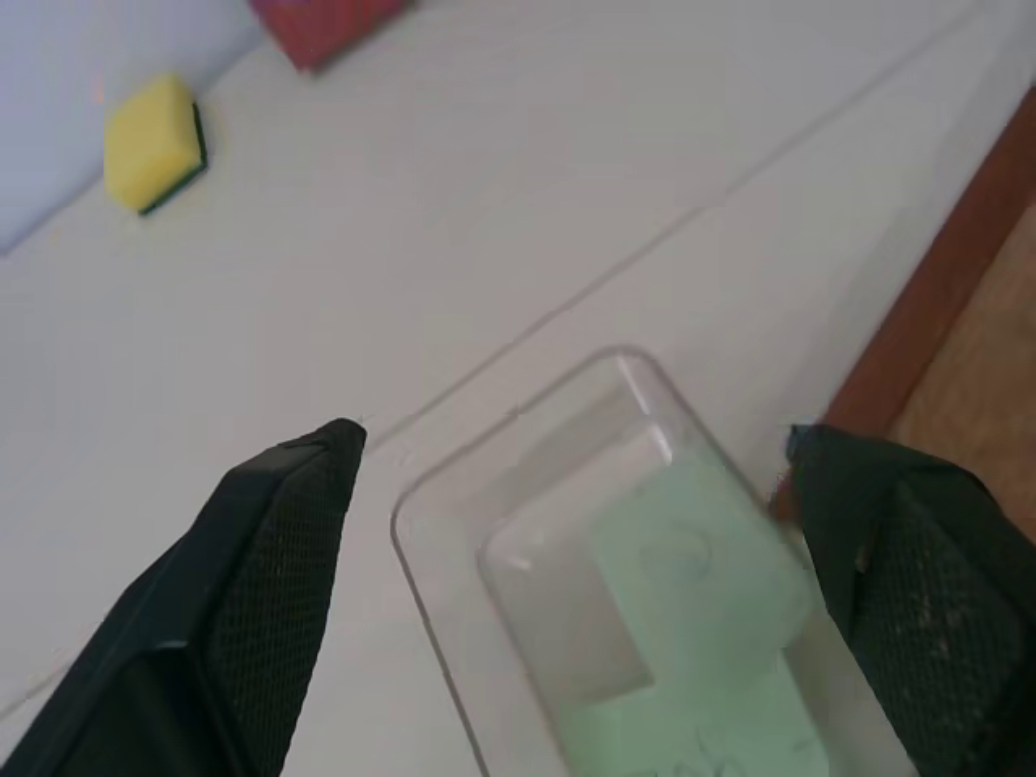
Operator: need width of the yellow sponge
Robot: 3.4 inches
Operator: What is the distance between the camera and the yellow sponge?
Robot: 17.9 inches
